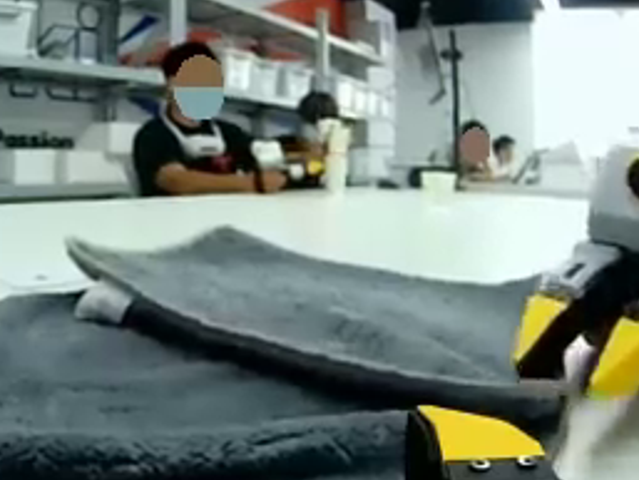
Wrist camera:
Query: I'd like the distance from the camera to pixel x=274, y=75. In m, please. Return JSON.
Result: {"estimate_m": 3.47}
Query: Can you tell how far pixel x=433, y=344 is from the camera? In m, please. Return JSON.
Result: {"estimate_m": 0.30}
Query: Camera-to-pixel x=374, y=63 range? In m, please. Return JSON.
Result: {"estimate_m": 5.06}
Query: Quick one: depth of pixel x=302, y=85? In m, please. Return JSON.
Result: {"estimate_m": 3.76}
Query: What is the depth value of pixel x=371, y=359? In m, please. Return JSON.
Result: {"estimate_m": 0.28}
